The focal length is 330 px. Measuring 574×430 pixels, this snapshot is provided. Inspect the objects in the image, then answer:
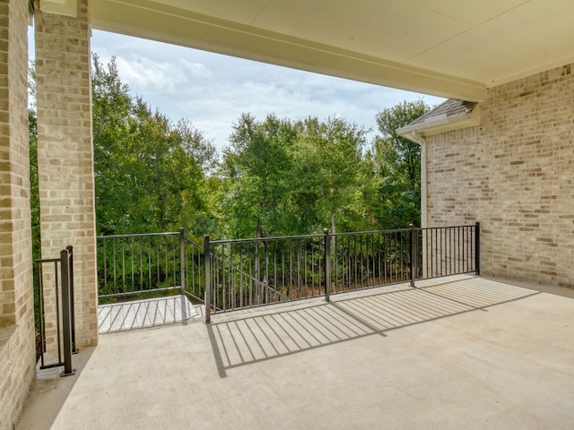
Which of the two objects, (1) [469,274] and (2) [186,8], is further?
(1) [469,274]

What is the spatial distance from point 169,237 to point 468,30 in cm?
1298

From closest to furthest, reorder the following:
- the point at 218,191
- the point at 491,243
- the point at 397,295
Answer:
the point at 397,295 → the point at 491,243 → the point at 218,191

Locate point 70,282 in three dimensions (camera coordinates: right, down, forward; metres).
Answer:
(-1.81, 0.57, 2.72)

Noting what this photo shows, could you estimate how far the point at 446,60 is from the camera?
470 cm

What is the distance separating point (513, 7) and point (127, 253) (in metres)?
12.1

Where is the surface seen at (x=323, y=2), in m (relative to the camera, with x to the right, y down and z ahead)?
(0.36, -2.10, 3.21)

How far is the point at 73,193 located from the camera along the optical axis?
288 centimetres

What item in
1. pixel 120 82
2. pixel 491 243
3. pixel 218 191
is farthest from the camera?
pixel 218 191

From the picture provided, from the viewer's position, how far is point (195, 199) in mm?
15500

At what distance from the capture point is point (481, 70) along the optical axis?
508 centimetres

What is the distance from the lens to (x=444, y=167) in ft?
21.3

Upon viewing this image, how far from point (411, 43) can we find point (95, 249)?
4322 millimetres

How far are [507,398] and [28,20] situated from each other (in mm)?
4449

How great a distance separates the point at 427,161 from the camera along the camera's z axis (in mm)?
6867

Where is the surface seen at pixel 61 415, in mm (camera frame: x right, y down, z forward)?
(-1392, 1237, 2010)

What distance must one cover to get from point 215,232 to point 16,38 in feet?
47.3

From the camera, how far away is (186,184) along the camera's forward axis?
49.3 feet

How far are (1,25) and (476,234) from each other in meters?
6.55

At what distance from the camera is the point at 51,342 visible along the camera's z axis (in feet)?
9.29

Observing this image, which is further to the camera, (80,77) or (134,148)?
(134,148)

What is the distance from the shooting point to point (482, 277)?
5.63m

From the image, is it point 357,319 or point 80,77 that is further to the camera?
point 357,319
